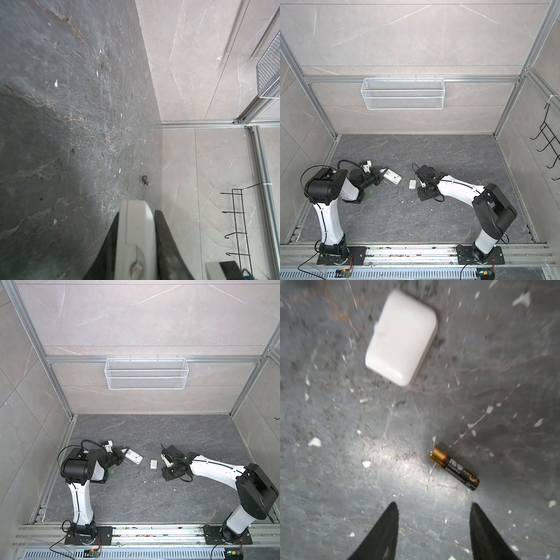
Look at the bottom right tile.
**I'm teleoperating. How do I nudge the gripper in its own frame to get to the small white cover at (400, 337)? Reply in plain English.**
That's 0.022 m left, 0.087 m up and 0.061 m forward.

